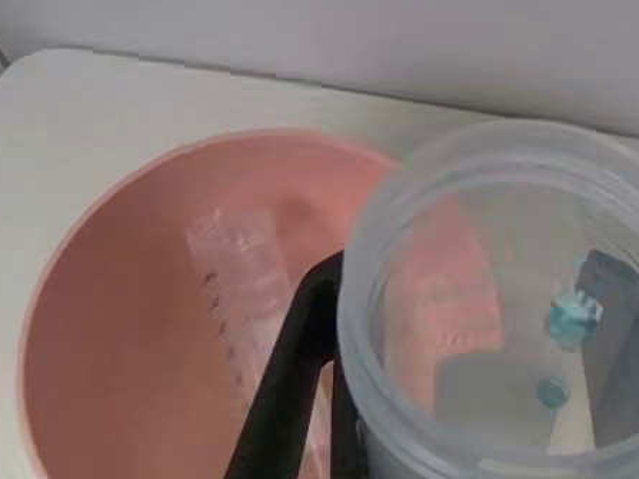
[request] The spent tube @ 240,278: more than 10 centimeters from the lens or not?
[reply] Yes.
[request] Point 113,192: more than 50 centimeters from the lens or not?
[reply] No.
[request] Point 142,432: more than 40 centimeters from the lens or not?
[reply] No.
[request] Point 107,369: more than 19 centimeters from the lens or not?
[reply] Yes.
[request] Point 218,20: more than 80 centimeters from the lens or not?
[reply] No.
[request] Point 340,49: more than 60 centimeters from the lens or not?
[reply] No.
